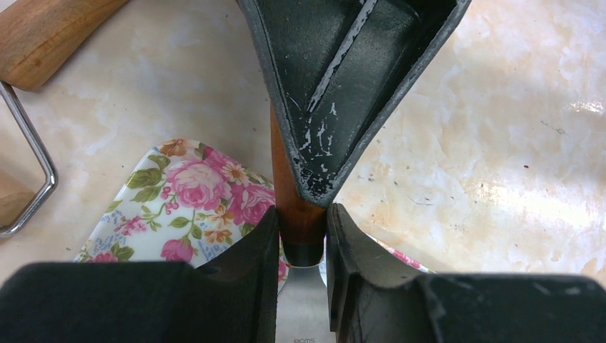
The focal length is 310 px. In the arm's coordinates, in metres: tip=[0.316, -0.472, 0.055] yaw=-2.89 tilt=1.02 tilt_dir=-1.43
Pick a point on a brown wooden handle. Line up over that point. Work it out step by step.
Brown wooden handle: at (289, 194)
Going straight down, the gripper lands at: (308, 211)
Error right in the picture ≈ -0.011 m
Error up in the picture ≈ 0.007 m
Picture right, in the arm's axes = (cos(yaw), sin(yaw)) = (cos(-2.89), sin(-2.89)) = (-0.969, -0.249)
Picture up, in the arm's axes = (-sin(yaw), cos(yaw)) = (0.249, -0.969)
Move = error right × picture right + error up × picture up = -0.011 × (-0.969, -0.249) + 0.007 × (0.249, -0.969) = (0.012, -0.004) m
Goal = tip + move = (0.316, -0.472) + (0.012, -0.004) = (0.328, -0.476) m
Length of the move = √(0.012² + (-0.004)²) = 0.013 m
Lined up before the move (within 0.02 m)? 0.013 < 0.02, so yes
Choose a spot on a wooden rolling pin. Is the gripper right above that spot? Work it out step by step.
Wooden rolling pin: at (50, 29)
Going straight down, the gripper lands at: (308, 211)
Error right in the picture ≈ -0.121 m
Error up in the picture ≈ 0.084 m
Picture right, in the arm's axes = (cos(yaw), sin(yaw)) = (cos(-2.89), sin(-2.89)) = (-0.969, -0.249)
Picture up, in the arm's axes = (-sin(yaw), cos(yaw)) = (0.249, -0.969)
Move = error right × picture right + error up × picture up = -0.121 × (-0.969, -0.249) + 0.084 × (0.249, -0.969) = (0.138, -0.051) m
Goal = tip + move = (0.316, -0.472) + (0.138, -0.051) = (0.454, -0.523) m
Length of the move = √(0.138² + (-0.051)²) = 0.147 m
Lined up (within 0.02 m)? 0.147 ≥ 0.02, so no
